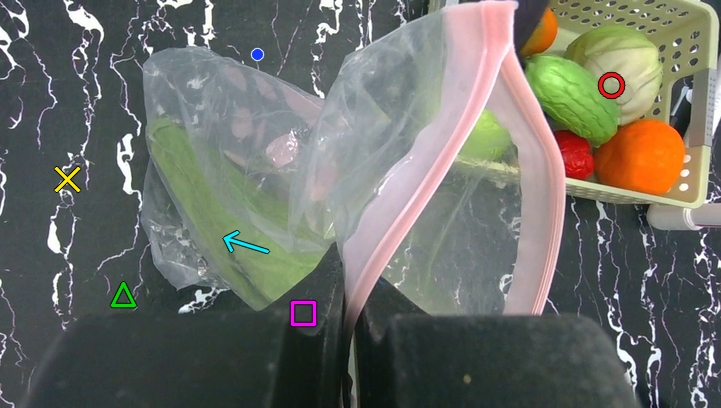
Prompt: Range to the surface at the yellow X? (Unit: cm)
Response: 30.4 centimetres

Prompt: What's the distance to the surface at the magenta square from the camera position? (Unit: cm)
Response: 8.0 centimetres

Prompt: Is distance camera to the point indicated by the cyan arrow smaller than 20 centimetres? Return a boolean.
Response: False

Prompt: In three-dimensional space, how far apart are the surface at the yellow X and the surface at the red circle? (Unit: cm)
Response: 48.7 centimetres

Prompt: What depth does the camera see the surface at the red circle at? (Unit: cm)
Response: 33.6 centimetres

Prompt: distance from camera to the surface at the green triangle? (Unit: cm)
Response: 31.0 centimetres

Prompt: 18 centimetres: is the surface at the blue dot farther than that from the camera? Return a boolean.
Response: True

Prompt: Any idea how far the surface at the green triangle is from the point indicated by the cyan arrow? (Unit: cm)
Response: 10.2 centimetres

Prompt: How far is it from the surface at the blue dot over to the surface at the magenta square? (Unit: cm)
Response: 32.1 centimetres

